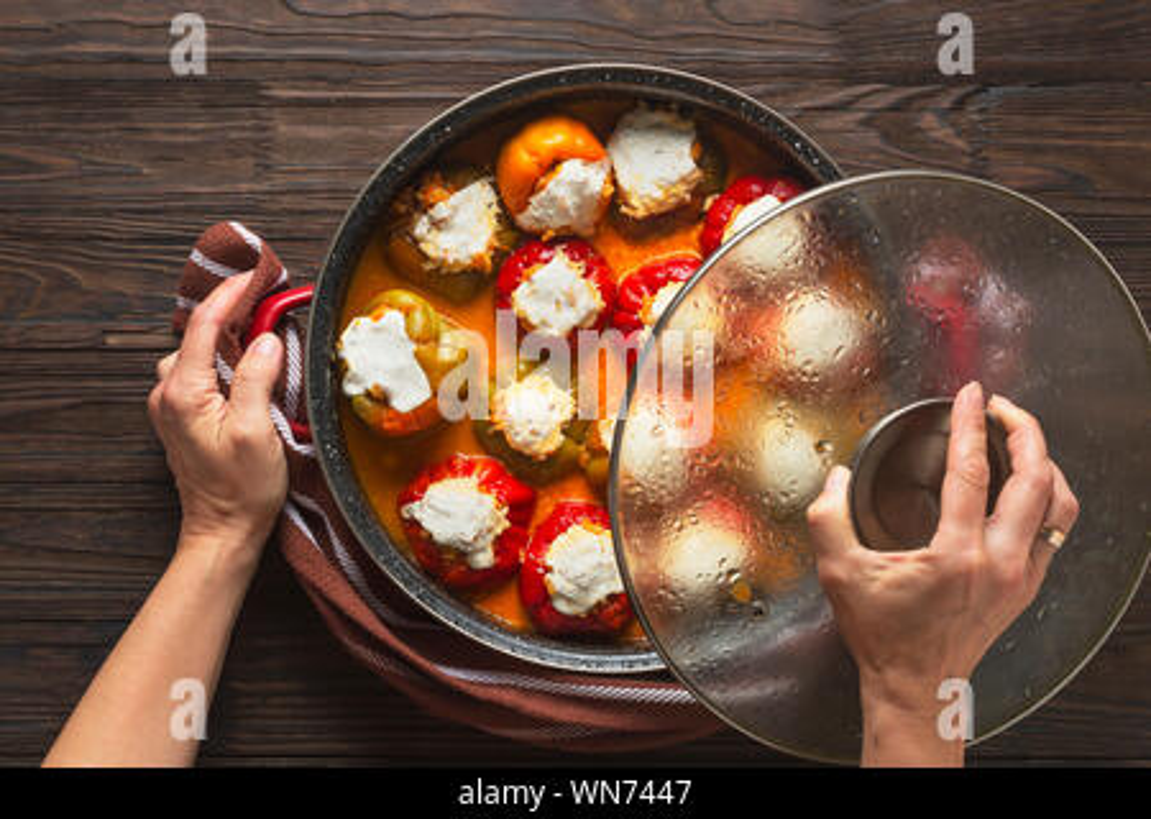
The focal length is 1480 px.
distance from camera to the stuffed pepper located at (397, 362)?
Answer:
About 73.9 centimetres from the camera.
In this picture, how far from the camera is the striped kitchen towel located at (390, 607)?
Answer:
The depth is 76.4 centimetres.
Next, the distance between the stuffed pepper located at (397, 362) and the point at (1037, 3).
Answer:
It comes to 40.9 centimetres.
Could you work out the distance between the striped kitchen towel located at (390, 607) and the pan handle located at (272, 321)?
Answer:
Close to 15.9 centimetres.
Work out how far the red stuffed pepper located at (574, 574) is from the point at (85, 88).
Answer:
Somewhere around 38.1 centimetres.
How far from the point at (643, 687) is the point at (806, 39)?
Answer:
Around 36.3 centimetres, point to point.
